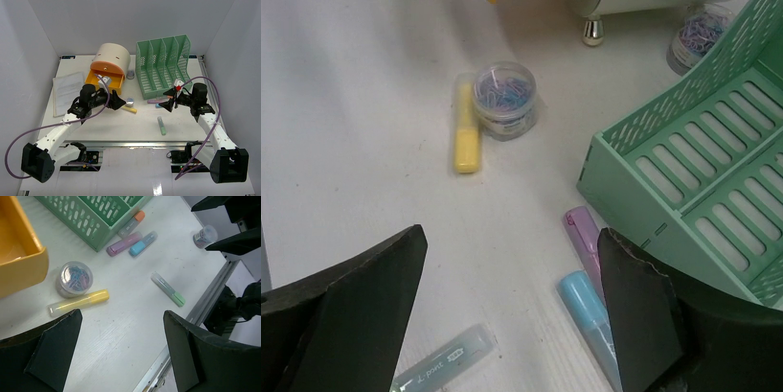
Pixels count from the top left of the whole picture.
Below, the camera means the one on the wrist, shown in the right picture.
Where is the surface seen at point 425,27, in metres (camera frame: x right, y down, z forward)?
(-0.114, -0.198, 0.441)

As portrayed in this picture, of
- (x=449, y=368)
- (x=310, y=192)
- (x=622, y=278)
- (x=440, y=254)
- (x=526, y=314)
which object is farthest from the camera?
(x=310, y=192)

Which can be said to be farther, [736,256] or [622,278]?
[736,256]

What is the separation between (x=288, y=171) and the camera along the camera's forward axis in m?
0.359

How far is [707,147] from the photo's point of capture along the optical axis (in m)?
0.375

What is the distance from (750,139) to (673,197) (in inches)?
4.36

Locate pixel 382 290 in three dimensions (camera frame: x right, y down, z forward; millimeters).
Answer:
(-40, 27, 108)

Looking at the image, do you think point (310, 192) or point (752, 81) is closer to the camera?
point (310, 192)

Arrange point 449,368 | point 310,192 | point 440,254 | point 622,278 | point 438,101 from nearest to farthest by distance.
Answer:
point 622,278 < point 449,368 < point 440,254 < point 310,192 < point 438,101

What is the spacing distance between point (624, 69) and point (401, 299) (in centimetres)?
37.8

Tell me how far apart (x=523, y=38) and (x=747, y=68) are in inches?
10.10

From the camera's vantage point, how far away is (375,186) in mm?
354

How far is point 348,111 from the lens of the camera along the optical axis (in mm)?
390

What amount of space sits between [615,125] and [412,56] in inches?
10.21

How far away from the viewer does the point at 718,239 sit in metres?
0.335

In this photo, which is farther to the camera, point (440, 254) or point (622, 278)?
point (440, 254)

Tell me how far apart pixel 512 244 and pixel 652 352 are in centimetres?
24.7

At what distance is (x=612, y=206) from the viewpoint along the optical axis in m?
0.316

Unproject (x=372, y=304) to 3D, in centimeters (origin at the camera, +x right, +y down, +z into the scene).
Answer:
(-4.1, 2.9, 10.2)

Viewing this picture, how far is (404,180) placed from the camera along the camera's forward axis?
0.357 metres

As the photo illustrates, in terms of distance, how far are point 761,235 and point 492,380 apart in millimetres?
267

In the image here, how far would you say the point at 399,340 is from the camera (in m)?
0.124

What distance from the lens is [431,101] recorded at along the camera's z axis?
0.397m
